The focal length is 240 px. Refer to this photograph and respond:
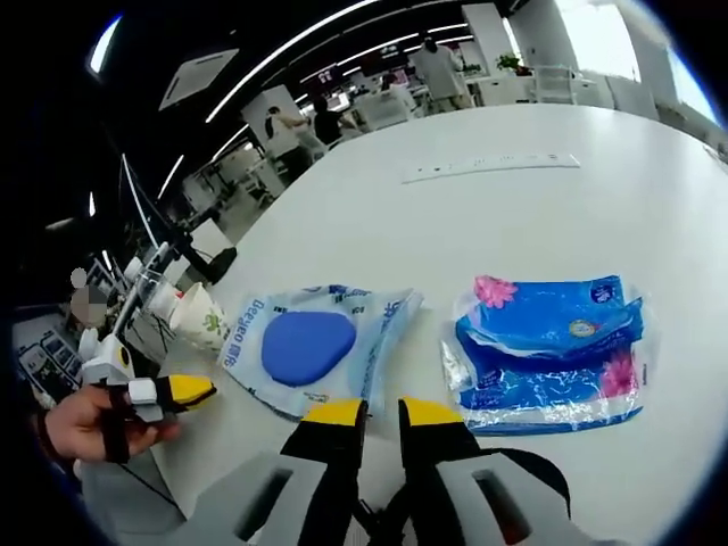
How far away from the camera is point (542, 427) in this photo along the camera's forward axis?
9.4 centimetres

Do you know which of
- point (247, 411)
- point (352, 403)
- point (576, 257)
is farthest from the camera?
point (247, 411)

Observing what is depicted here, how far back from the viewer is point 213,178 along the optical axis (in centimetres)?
365.1

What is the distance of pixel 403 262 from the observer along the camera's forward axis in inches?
9.44

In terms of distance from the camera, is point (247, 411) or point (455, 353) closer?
point (455, 353)

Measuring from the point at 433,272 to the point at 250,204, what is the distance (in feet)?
14.934

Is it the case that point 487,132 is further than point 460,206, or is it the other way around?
point 487,132

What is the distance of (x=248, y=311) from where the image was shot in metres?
0.257

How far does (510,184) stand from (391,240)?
6.87 inches

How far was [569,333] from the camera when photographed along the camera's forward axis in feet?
0.392

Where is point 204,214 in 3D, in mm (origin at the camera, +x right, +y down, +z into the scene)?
(-3432, -1411, 3740)

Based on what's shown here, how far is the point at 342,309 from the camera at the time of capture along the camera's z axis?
216mm

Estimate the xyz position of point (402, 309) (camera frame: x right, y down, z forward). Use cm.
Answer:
(1.8, 1.8, 17.2)

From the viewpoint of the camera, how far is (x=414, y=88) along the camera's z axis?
2.171 meters

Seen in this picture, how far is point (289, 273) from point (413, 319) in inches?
8.01

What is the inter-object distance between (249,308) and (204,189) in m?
5.102

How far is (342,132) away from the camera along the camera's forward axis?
257.1 cm
